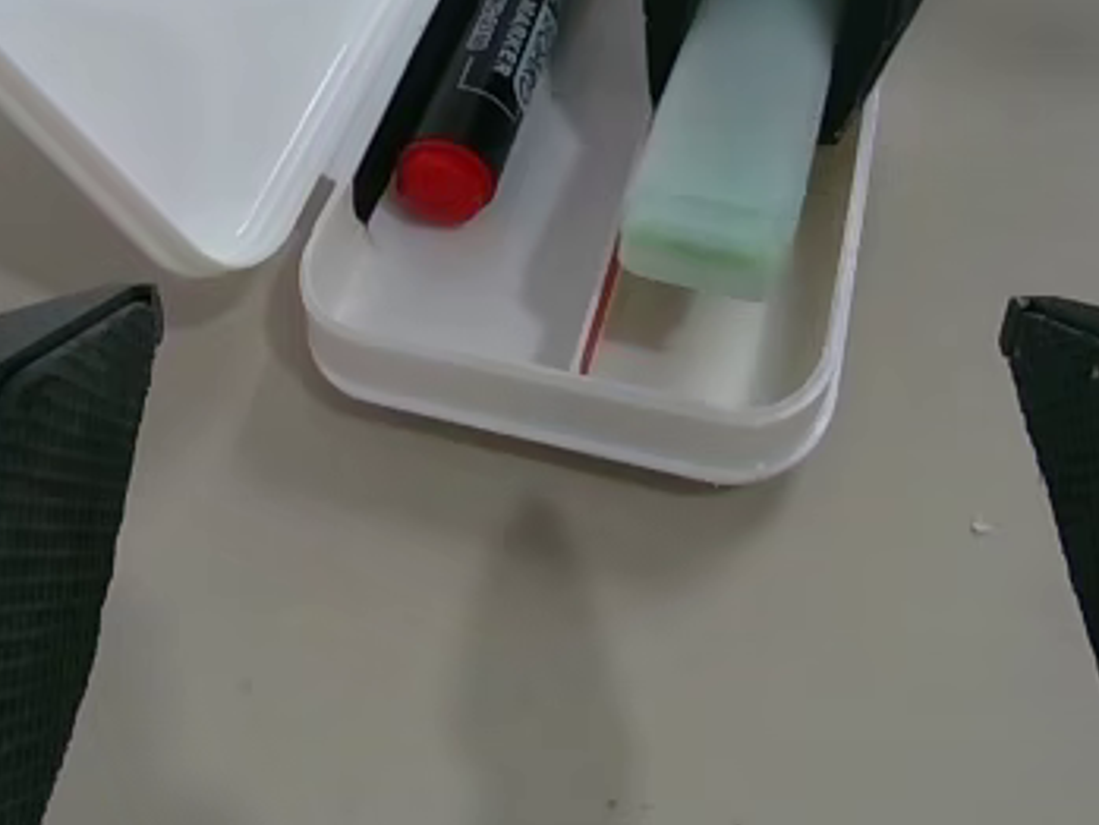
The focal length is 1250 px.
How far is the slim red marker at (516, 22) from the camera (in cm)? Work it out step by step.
Actual size ≈ 1.5 cm
Opposite edges: (478, 4), (552, 40)
Size in pixels = √((552 - 478)² + (40 - 4)²) = 82 px
Depth = focal length × actual size / size in pixels = 1250 × 1.5 / 82 = 22.9 cm
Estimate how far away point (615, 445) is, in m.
0.18
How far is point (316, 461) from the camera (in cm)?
18.9
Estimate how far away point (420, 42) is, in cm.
23.8
